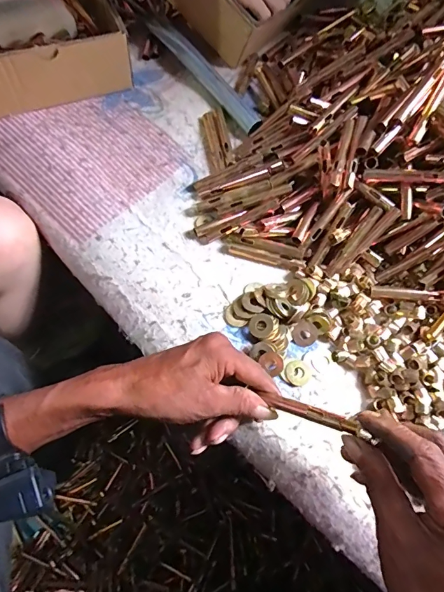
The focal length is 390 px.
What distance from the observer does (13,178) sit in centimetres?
44.1

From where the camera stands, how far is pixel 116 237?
1.364 ft

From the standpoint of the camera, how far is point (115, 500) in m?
0.69

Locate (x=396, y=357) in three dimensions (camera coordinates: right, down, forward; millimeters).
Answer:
(168, 59, 374)

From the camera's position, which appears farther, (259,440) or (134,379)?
(259,440)

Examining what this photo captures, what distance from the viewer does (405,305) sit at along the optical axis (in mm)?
399

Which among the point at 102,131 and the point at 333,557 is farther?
the point at 333,557

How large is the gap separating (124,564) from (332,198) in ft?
2.22

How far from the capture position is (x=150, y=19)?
498 millimetres

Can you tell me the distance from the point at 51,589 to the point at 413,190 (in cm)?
83.1

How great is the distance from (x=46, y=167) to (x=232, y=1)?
0.961 ft

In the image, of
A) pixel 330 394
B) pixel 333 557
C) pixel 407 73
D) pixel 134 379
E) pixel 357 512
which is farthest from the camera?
pixel 333 557

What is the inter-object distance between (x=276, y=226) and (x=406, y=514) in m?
0.28

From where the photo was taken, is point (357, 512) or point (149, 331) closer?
point (357, 512)

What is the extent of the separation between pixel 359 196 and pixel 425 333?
0.552 ft

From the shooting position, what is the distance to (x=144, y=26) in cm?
51.2

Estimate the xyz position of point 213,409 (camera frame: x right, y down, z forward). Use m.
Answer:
(-0.007, 0.087, 0.300)

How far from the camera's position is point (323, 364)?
386mm

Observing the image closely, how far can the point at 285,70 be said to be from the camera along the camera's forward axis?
1.641 feet

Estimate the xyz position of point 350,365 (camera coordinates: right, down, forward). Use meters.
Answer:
(0.126, 0.068, 0.384)

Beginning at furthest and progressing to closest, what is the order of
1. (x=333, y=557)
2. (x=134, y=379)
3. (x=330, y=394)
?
(x=333, y=557) → (x=330, y=394) → (x=134, y=379)

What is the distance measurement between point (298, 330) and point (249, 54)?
0.38 metres

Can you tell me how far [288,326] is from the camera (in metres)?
0.39
